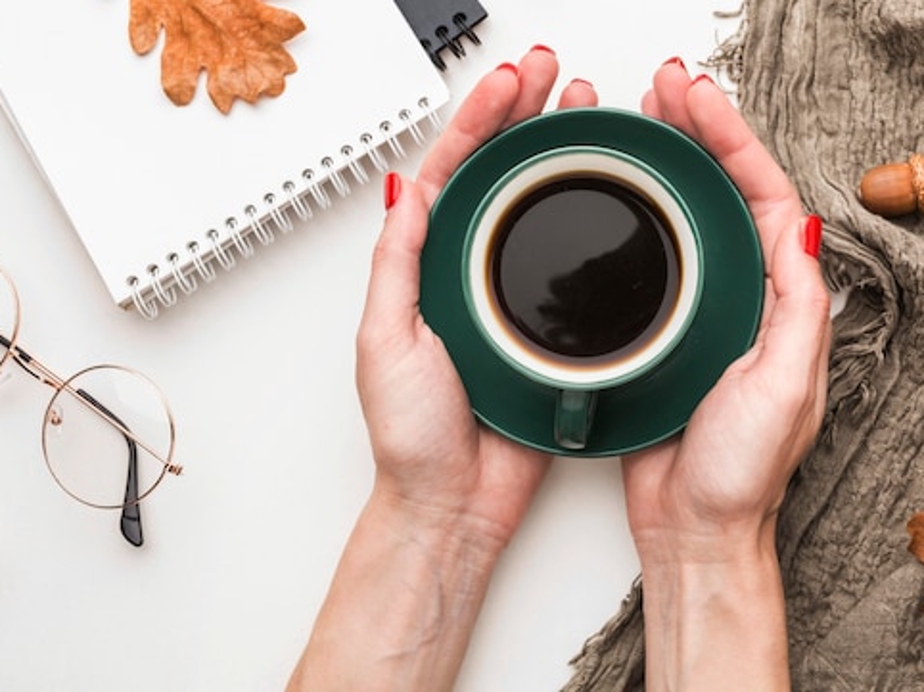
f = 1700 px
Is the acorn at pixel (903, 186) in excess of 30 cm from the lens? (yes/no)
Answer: yes
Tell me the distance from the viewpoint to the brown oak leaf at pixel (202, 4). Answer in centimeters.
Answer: The range from the camera to the brown oak leaf at pixel (202, 4) is 68.3 cm.
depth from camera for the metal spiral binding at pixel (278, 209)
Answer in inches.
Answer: In camera coordinates, the metal spiral binding at pixel (278, 209) has a depth of 27.0 in.
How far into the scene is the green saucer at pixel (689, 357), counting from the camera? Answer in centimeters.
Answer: The camera is separated from the green saucer at pixel (689, 357) by 64.4 cm.
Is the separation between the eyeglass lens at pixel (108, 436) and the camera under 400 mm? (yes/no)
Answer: no
